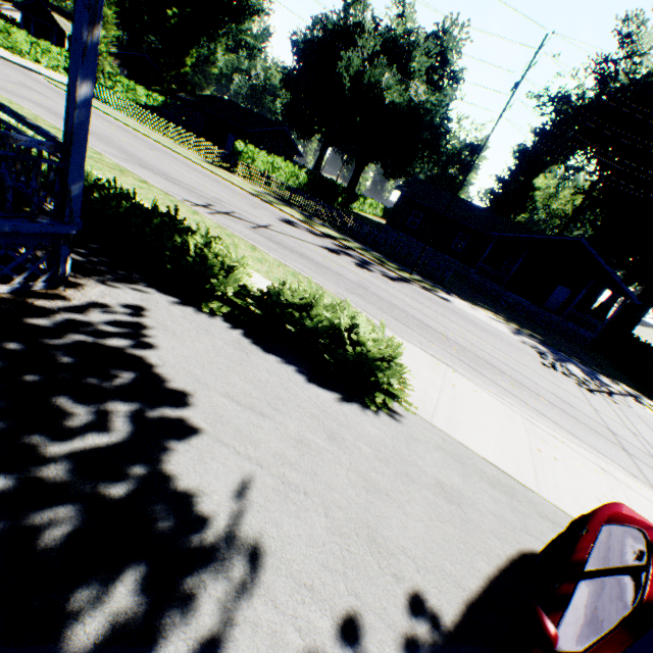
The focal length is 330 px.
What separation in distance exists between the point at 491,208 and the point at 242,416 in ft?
199

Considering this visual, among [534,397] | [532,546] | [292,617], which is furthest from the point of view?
[534,397]

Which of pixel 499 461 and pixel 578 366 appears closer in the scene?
pixel 499 461

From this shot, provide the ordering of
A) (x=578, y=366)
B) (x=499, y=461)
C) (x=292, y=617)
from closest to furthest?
(x=292, y=617) < (x=499, y=461) < (x=578, y=366)

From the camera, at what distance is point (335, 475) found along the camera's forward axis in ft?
13.7

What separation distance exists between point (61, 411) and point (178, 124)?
132 ft

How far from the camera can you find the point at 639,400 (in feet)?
52.5

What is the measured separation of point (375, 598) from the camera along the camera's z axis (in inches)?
122

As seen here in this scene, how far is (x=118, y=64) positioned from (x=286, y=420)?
217 feet

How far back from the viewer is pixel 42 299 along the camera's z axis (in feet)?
15.4

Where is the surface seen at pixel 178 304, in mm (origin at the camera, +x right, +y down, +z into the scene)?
(-2762, -408, 6074)

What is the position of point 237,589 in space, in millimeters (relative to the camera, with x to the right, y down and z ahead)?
(-742, 2183, 2713)

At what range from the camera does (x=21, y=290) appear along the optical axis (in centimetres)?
465

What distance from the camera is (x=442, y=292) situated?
1886 cm

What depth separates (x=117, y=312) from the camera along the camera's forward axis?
5.14 metres

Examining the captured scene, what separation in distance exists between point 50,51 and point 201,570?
5620cm

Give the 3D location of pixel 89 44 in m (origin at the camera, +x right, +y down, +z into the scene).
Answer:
(-2.76, -3.28, 3.80)

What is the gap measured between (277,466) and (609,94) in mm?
60551

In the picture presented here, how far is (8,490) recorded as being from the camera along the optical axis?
104 inches

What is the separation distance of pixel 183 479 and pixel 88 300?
348cm

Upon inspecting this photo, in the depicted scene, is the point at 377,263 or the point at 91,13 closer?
the point at 91,13

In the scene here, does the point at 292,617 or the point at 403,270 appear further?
the point at 403,270

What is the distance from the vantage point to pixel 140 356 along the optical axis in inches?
178
